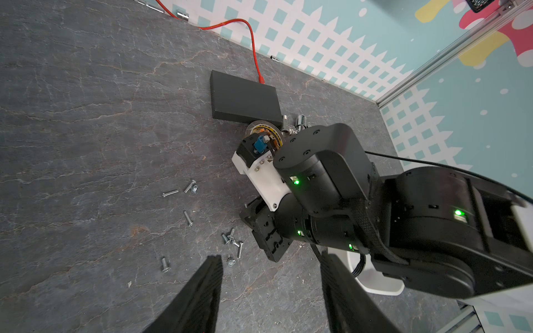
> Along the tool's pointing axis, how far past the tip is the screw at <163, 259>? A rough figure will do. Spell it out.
One hundred four millimetres
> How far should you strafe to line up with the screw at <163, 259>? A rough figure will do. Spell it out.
One hundred forty millimetres to the left
